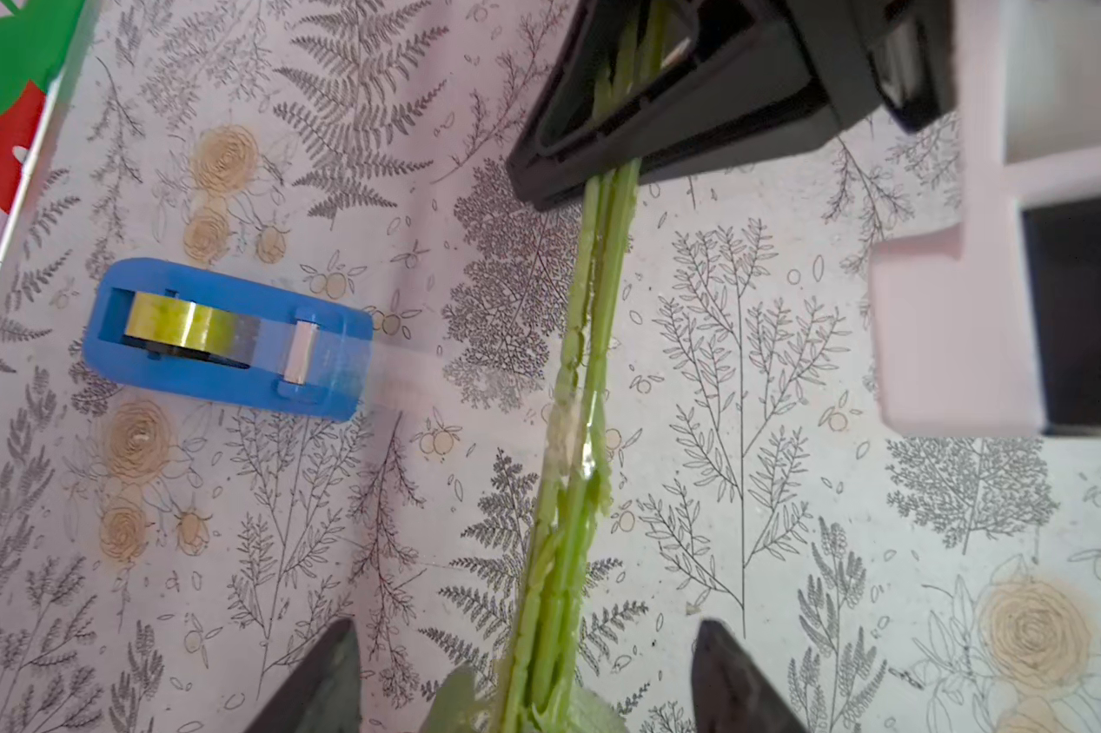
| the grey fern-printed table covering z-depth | 22.3 cm |
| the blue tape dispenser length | 12.3 cm |
